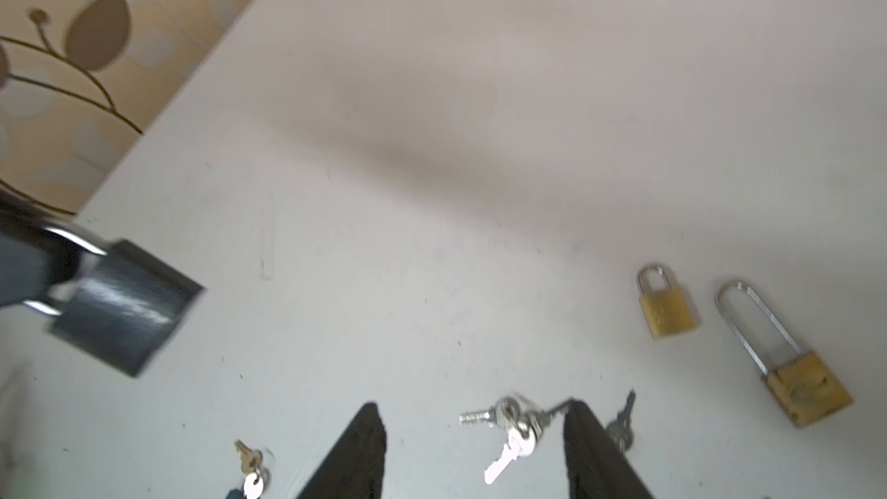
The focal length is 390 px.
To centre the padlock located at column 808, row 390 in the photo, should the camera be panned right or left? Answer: right
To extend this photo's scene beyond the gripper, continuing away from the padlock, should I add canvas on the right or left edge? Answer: left
